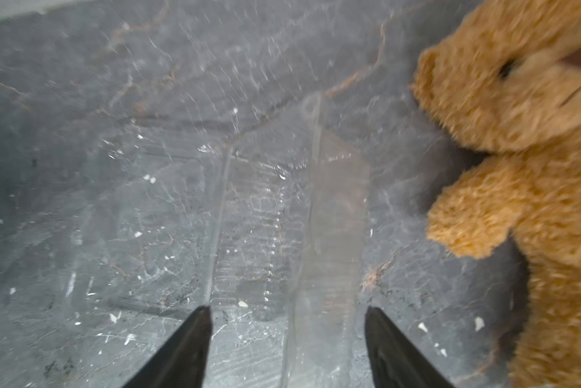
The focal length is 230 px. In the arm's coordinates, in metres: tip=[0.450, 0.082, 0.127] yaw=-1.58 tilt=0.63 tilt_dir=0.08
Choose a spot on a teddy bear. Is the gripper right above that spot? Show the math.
Teddy bear: pixel (543, 123)
Spot straight below the gripper: (300, 267)
Gap right in the picture ≈ 0.144 m
Gap up in the picture ≈ 0.092 m
Picture right, in the arm's axes = (cos(yaw), sin(yaw)) = (cos(-1.58), sin(-1.58)) = (-0.009, -1.000)
Picture up, in the arm's axes = (-sin(yaw), cos(yaw)) = (1.000, -0.009)
Move = gap right * picture right + gap up * picture up = 0.144 * (-0.009, -1.000) + 0.092 * (1.000, -0.009) = (0.091, -0.145) m
Target = tip + move = (0.450, 0.082) + (0.091, -0.145) = (0.541, -0.063) m
Length of the move = sqrt(0.091^2 + (-0.145)^2) = 0.171 m
Lined up (within 0.02 m)? 0.171 >= 0.02, so no
